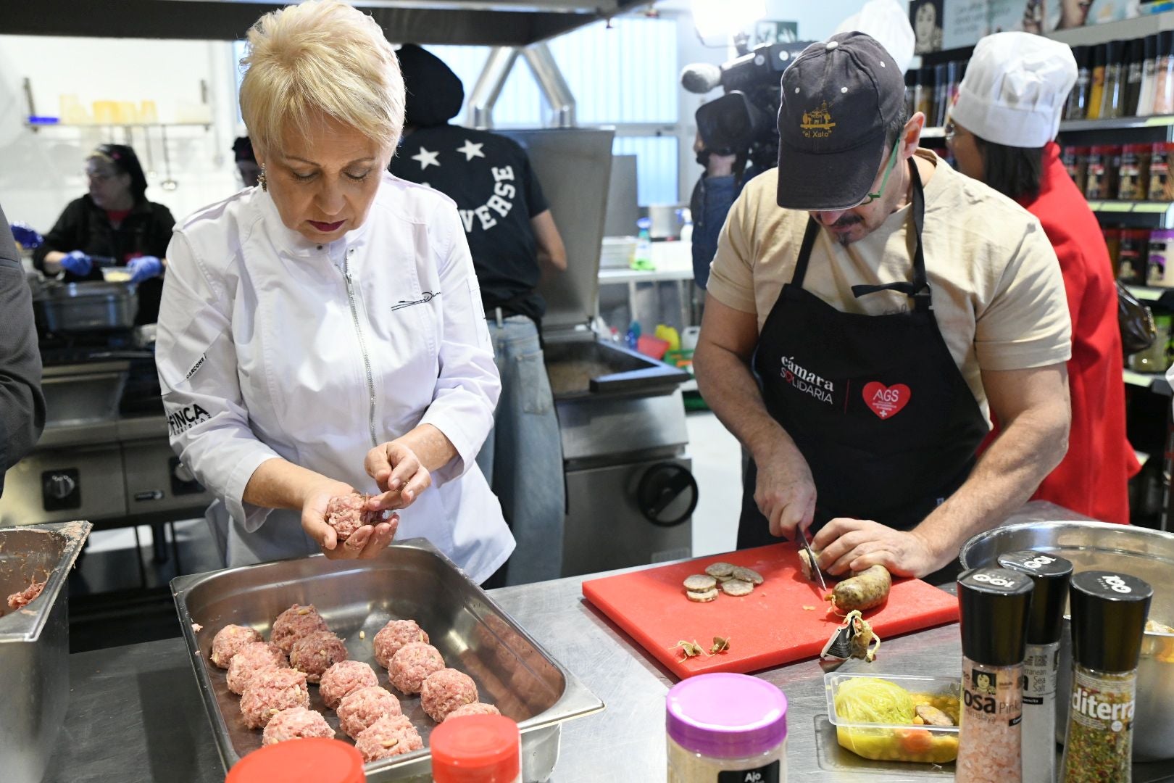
- true length of the purple jar lid located at (725, 715): 0.4 ft
- breadth of the man wearing black baseball cap located at (882, 329): 1.8 ft
- the black baseball cap located at (835, 121) width (real): 0.5 ft
